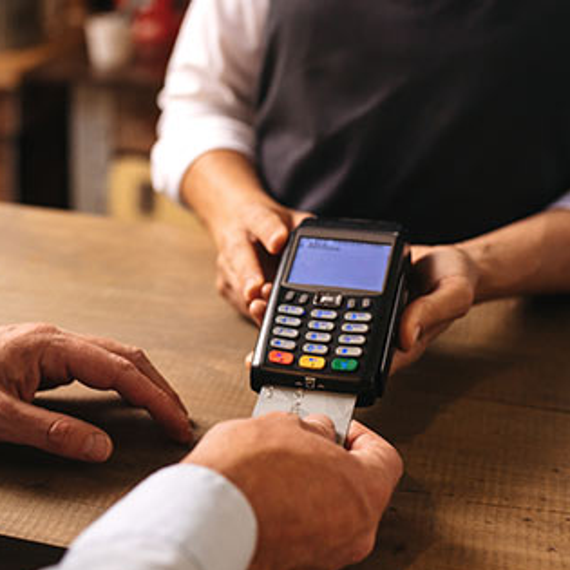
1. Set the gripper width for the white cup in background: how wide is it?
A. 124 mm
B. 78 mm
C. 198 mm
D. 49 mm
B
2. Is the credit card payment terminal's width under 100 mm?
A. Yes
B. No
A
3. Range to the white cup in background?
A. 1235 mm
B. 1978 mm
C. 772 mm
B
4. If you measured straight from the credit card payment terminal at <332, 319> to the white cup in background at <109, 40> with a ruler, what would you get?
A. 1162 mm
B. 408 mm
C. 688 mm
D. 1961 mm
A
